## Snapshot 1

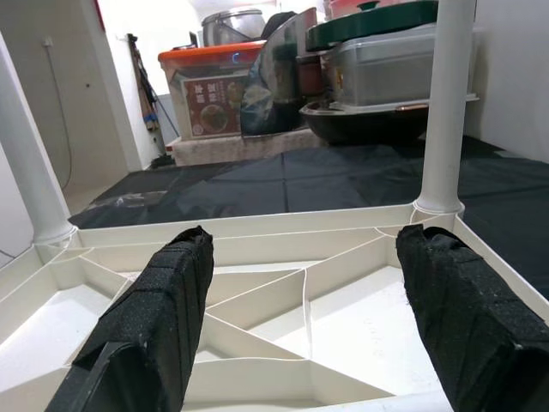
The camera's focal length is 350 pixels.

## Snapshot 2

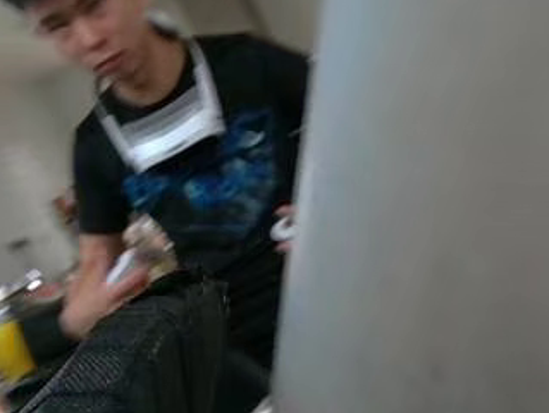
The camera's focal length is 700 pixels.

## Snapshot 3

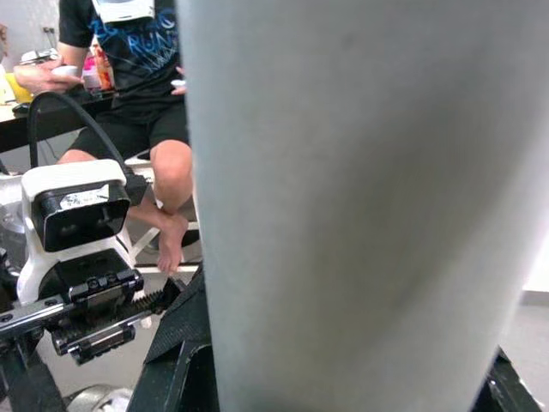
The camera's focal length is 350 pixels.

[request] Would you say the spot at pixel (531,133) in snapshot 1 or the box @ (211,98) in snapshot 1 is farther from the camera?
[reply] the box @ (211,98) in snapshot 1
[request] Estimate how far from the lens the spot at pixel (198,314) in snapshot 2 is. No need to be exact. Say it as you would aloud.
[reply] nine centimetres
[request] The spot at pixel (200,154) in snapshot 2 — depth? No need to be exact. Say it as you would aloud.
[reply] one hundred fifteen centimetres
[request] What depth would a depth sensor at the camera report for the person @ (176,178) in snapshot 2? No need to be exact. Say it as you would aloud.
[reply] one hundred sixteen centimetres
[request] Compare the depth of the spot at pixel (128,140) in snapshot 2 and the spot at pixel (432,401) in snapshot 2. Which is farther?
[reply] the spot at pixel (128,140) in snapshot 2
